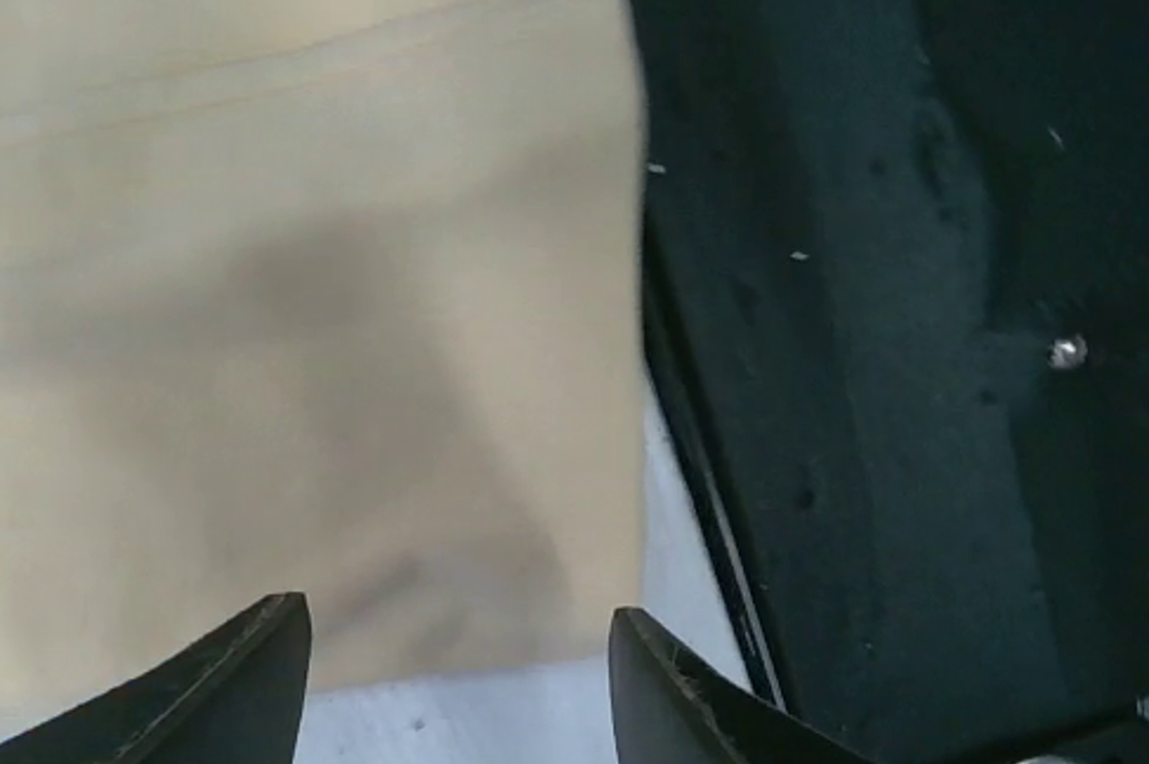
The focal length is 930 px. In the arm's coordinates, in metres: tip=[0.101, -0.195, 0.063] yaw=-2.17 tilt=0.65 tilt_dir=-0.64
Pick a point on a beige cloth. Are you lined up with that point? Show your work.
Beige cloth: pixel (121, 361)
Spot straight below the gripper: (458, 541)
Gap right in the image ≈ -0.069 m
Gap up in the image ≈ 0.039 m
Image right, in the arm's axes = (cos(yaw), sin(yaw)) = (cos(-2.17), sin(-2.17)) = (-0.564, -0.826)
Image up, in the arm's axes = (-sin(yaw), cos(yaw)) = (0.826, -0.564)
Move = gap right * image right + gap up * image up = -0.069 * (-0.564, -0.826) + 0.039 * (0.826, -0.564) = (0.071, 0.035) m
Target = tip + move = (0.101, -0.195) + (0.071, 0.035) = (0.172, -0.160) m
Distance to move = sqrt(0.071^2 + 0.035^2) = 0.079 m
Lined up (within 0.02 m)? 0.079 >= 0.02, so no
